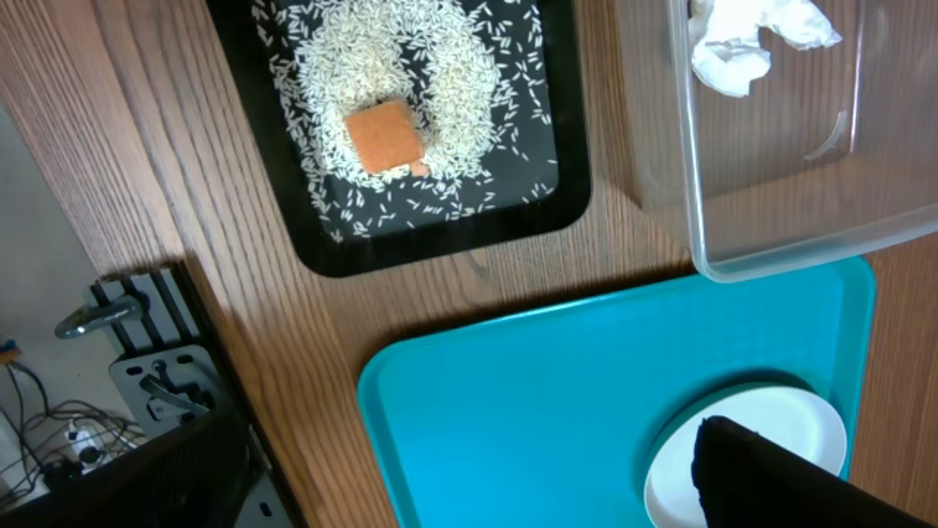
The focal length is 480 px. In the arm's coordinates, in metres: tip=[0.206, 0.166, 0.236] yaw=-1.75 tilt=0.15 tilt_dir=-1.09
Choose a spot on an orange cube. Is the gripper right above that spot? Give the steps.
Orange cube: pixel (383, 132)
Spot straight below the gripper: (427, 187)
Gap right in the image ≈ -0.026 m
Gap up in the image ≈ 0.038 m
Image right, in the arm's axes = (cos(yaw), sin(yaw)) = (cos(-1.75), sin(-1.75)) = (-0.178, -0.984)
Image up, in the arm's axes = (-sin(yaw), cos(yaw)) = (0.984, -0.178)
Move = gap right * image right + gap up * image up = -0.026 * (-0.178, -0.984) + 0.038 * (0.984, -0.178) = (0.042, 0.019) m
Goal = tip + move = (0.206, 0.166) + (0.042, 0.019) = (0.248, 0.185) m
Distance to move = sqrt(0.042^2 + 0.019^2) = 0.046 m
Lined up (within 0.02 m)? 0.046 >= 0.02, so no
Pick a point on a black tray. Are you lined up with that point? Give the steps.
Black tray: pixel (509, 222)
Spot straight below the gripper: (427, 187)
Gap right in the image ≈ 0.055 m
Gap up in the image ≈ -0.024 m
Image right, in the arm's axes = (cos(yaw), sin(yaw)) = (cos(-1.75), sin(-1.75)) = (-0.178, -0.984)
Image up, in the arm's axes = (-sin(yaw), cos(yaw)) = (0.984, -0.178)
Move = gap right * image right + gap up * image up = 0.055 * (-0.178, -0.984) + (-0.024) * (0.984, -0.178) = (-0.033, -0.050) m
Goal = tip + move = (0.206, 0.166) + (-0.033, -0.050) = (0.173, 0.116) m
Distance to move = sqrt((-0.033)^2 + (-0.050)^2) = 0.060 m
Lined up (within 0.02 m)? 0.060 >= 0.02, so no
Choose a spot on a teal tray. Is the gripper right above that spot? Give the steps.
Teal tray: pixel (519, 404)
Spot straight below the gripper: (427, 187)
Gap right in the image ≈ 0.071 m
Gap up in the image ≈ -0.181 m
Image right, in the arm's axes = (cos(yaw), sin(yaw)) = (cos(-1.75), sin(-1.75)) = (-0.178, -0.984)
Image up, in the arm's axes = (-sin(yaw), cos(yaw)) = (0.984, -0.178)
Move = gap right * image right + gap up * image up = 0.071 * (-0.178, -0.984) + (-0.181) * (0.984, -0.178) = (-0.191, -0.038) m
Goal = tip + move = (0.206, 0.166) + (-0.191, -0.038) = (0.015, 0.128) m
Distance to move = sqrt((-0.191)^2 + (-0.038)^2) = 0.195 m
Lined up (within 0.02 m)? 0.195 >= 0.02, so no
